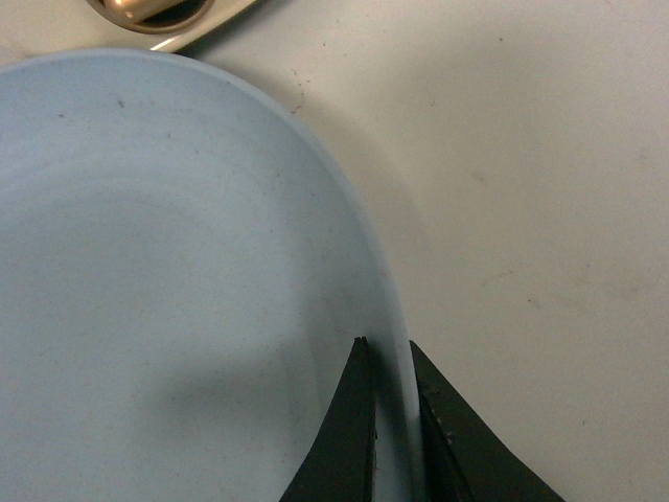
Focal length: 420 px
**What's the camera-distance offset of the point at (239, 228) beyond the point at (307, 476)? Use cm.**
6.0 cm, approximately.

**Quick one: depth of the point at (266, 337)? Use cm.**
11.3 cm, roughly.

**From this vantage point, how far off is the point at (211, 248)? Use cm.**
Estimated at 12.3 cm.

**Can you tell how far the point at (626, 286) is from the camera? Use cm.**
Depth: 10.7 cm.

